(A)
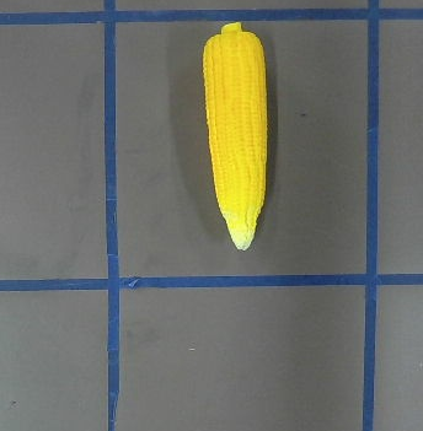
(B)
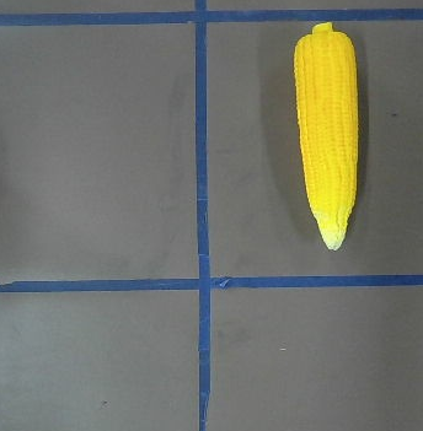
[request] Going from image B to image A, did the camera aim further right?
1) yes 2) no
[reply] 1) yes
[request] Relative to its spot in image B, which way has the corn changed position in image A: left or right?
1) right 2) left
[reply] 2) left
